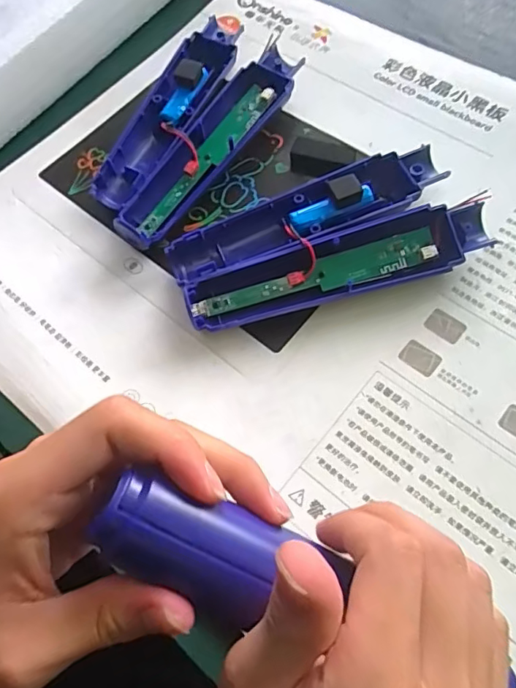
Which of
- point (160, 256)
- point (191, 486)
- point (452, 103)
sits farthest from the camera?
point (452, 103)

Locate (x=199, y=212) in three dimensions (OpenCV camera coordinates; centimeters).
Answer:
(-3.8, -8.5, 33.6)

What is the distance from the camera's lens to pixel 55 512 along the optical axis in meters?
0.162

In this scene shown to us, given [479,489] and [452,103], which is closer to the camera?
[479,489]

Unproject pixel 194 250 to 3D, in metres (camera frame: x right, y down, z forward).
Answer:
(-0.038, -0.056, 0.312)

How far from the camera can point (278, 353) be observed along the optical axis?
291 mm

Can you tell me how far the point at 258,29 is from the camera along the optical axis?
41.1cm

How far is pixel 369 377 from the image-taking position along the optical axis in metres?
0.282

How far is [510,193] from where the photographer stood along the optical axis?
0.325 m

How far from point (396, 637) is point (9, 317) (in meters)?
0.268

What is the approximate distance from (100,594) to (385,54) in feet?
1.296

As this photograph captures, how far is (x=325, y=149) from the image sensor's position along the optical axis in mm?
348

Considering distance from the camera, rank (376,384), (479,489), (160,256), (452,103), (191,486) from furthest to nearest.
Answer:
(452,103) → (160,256) → (376,384) → (479,489) → (191,486)

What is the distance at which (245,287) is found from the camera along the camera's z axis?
29.8 centimetres

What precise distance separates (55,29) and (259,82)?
0.143 meters

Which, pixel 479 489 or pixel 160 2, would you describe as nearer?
pixel 479 489

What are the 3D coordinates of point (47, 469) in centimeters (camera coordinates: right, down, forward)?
(-6.4, 3.8, 15.8)

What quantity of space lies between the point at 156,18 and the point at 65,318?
27.6 cm

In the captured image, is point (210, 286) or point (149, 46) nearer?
point (210, 286)

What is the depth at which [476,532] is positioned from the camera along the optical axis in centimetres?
24.7

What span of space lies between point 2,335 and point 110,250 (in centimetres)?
8.1

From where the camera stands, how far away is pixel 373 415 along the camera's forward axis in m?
0.273

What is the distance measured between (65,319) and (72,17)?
0.218 metres
